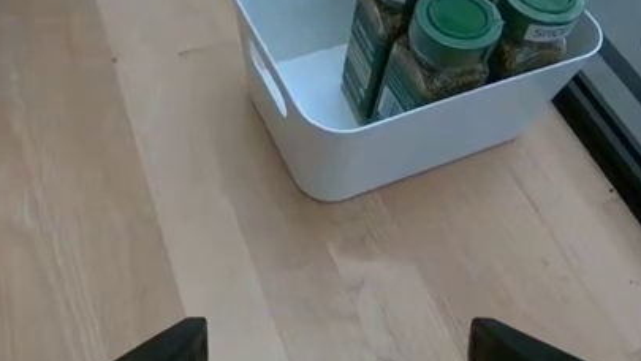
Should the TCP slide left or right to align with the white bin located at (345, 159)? right
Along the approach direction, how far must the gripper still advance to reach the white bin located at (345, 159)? 18.3 centimeters
